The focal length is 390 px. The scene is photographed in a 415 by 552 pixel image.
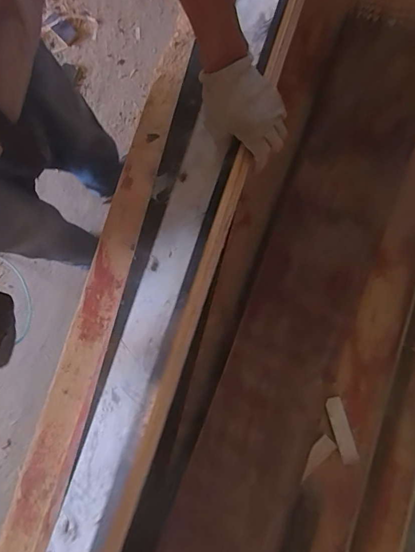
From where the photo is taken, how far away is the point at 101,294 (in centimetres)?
71.7

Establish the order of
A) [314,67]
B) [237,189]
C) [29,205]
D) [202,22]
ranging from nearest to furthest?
[202,22] < [237,189] < [29,205] < [314,67]

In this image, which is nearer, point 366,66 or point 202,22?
point 202,22

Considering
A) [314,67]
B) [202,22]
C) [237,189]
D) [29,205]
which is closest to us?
[202,22]

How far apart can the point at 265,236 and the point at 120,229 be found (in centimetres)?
26.2

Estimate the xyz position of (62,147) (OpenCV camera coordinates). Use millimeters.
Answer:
(-259, -228, 646)

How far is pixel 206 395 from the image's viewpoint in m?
0.690

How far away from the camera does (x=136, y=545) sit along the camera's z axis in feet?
2.019

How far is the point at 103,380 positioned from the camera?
660 mm

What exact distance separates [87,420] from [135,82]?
122.5cm

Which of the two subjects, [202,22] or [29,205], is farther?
[29,205]

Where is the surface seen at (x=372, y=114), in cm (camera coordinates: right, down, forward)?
(26.1, -26.8, 66.5)

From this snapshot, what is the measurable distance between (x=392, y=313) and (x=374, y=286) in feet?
0.168

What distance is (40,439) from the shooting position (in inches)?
27.77

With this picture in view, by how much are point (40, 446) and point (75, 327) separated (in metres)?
0.219

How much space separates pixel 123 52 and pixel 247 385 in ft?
4.327

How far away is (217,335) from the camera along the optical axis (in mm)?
695

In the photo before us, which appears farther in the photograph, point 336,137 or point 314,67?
point 314,67

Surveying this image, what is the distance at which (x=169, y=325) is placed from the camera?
56.4 cm

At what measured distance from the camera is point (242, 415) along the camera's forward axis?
2.099ft

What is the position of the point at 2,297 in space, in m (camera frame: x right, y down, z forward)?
(-0.249, 0.025, 0.446)

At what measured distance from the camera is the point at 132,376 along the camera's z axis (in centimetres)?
60.1

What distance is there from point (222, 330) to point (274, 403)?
137 millimetres
